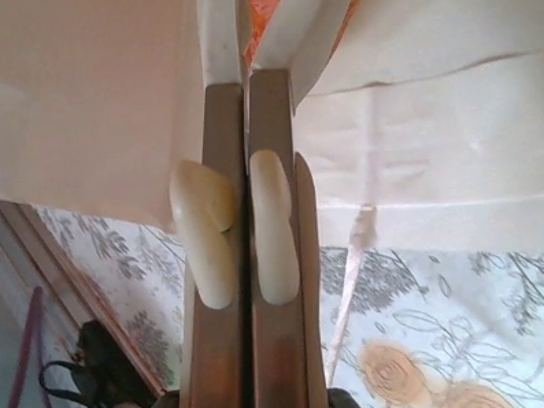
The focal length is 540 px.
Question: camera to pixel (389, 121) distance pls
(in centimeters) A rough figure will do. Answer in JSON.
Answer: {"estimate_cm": 22}

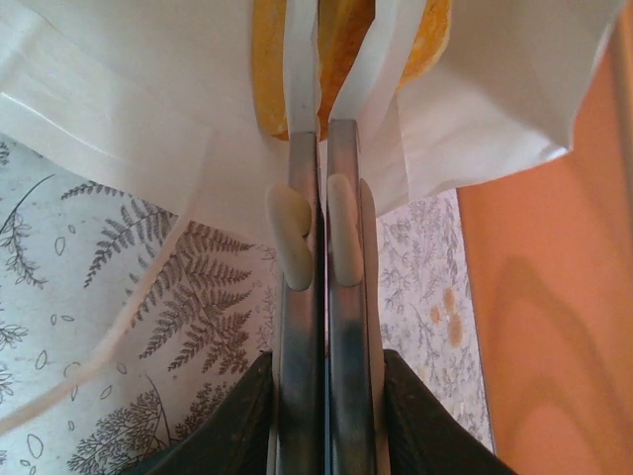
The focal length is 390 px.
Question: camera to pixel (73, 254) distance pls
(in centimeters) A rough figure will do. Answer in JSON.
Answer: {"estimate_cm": 18}

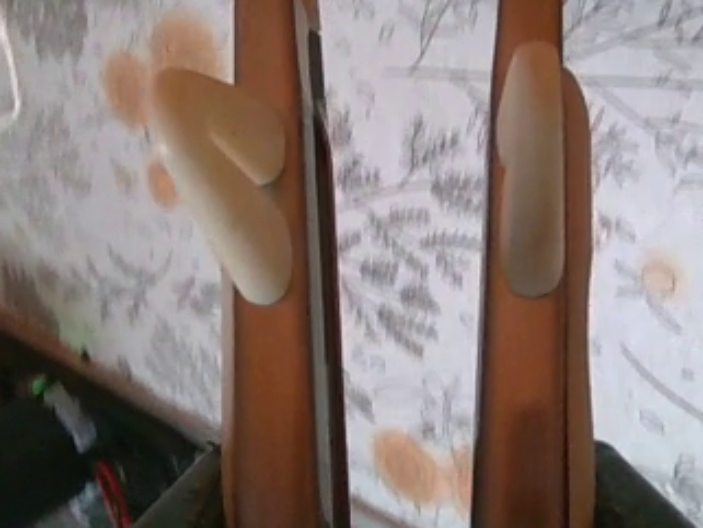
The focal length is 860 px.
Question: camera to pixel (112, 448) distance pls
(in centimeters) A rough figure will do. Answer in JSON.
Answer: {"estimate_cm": 43}

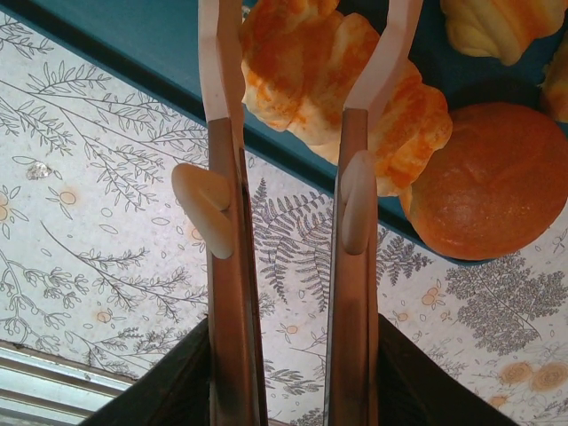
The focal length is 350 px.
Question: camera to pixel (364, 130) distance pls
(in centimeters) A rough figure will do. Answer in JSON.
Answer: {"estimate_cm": 9}

